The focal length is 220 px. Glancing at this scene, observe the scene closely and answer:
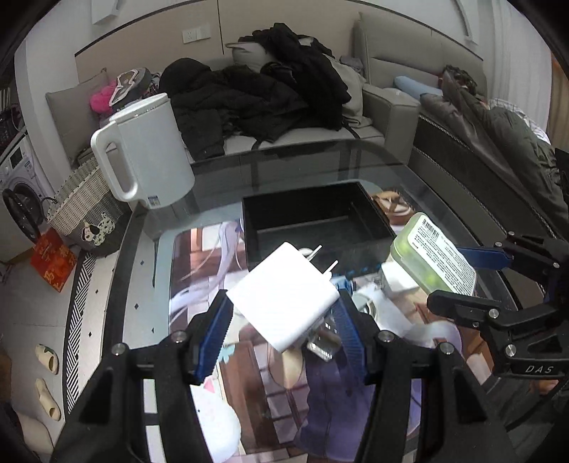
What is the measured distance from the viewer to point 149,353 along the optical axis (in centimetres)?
6.6

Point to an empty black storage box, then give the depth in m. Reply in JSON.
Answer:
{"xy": [316, 217], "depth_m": 0.344}

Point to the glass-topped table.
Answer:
(221,185)

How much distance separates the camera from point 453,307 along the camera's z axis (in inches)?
3.87

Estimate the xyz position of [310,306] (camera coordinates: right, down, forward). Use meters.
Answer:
(0.012, 0.032, 0.095)

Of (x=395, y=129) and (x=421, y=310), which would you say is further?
(x=395, y=129)

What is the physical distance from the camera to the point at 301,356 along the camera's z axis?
0.709 feet

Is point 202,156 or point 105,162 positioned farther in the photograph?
point 202,156

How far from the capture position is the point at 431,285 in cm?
11.6

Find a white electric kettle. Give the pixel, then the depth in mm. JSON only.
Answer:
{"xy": [145, 150], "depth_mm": 328}

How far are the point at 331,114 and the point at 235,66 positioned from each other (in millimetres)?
535

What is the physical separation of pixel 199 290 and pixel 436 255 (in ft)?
0.901

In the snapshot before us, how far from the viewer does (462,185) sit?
2.456 ft

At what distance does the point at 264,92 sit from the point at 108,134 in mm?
695

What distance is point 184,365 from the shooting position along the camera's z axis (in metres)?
0.063

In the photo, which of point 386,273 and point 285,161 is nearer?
point 386,273

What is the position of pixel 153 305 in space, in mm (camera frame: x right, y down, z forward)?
(-187, 99, 263)

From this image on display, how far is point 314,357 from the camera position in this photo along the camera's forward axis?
214 mm

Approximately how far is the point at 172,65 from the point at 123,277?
985 mm

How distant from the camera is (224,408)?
0.574 feet

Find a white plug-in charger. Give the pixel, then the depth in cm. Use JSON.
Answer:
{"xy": [284, 297], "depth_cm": 9.6}
